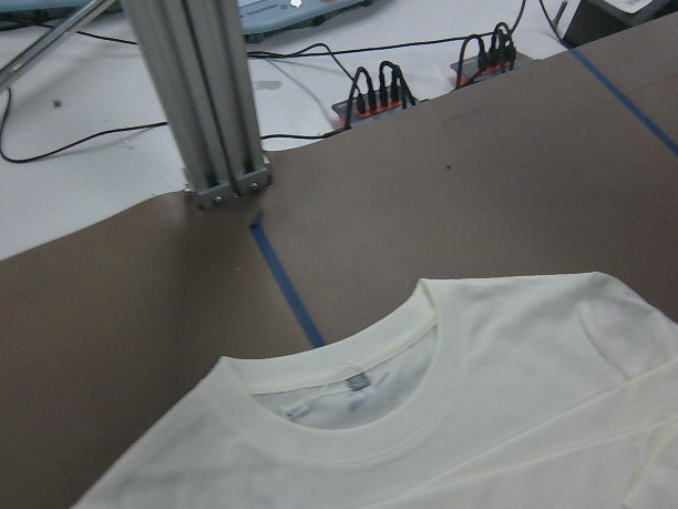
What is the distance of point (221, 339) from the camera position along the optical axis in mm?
417

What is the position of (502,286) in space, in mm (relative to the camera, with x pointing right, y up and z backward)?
(135, -27, -425)

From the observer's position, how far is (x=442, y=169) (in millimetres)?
487

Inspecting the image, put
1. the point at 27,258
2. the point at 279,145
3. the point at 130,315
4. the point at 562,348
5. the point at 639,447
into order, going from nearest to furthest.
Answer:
the point at 639,447
the point at 562,348
the point at 130,315
the point at 27,258
the point at 279,145

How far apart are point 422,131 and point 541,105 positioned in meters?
0.125

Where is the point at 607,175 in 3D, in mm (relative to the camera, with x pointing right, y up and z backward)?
(248, 73, -475)

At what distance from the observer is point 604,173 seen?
47.5 cm

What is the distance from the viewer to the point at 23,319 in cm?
43.6

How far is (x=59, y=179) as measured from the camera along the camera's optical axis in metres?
0.634

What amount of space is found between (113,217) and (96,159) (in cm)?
21.0

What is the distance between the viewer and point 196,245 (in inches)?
18.07

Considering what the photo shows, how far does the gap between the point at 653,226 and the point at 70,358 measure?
0.502 metres

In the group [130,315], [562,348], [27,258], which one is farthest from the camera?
[27,258]

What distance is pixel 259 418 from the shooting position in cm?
38.5

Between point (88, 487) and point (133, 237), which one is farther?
point (133, 237)

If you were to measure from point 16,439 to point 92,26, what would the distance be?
580 mm

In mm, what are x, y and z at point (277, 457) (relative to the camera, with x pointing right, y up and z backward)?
(-44, -146, -371)

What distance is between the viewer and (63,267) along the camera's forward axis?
45.8 centimetres

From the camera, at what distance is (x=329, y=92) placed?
68.3 cm

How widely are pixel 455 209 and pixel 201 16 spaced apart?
26.0cm

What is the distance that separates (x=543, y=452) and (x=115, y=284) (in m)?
0.366

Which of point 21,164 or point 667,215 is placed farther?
point 21,164

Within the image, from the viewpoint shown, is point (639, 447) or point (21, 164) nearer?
point (639, 447)
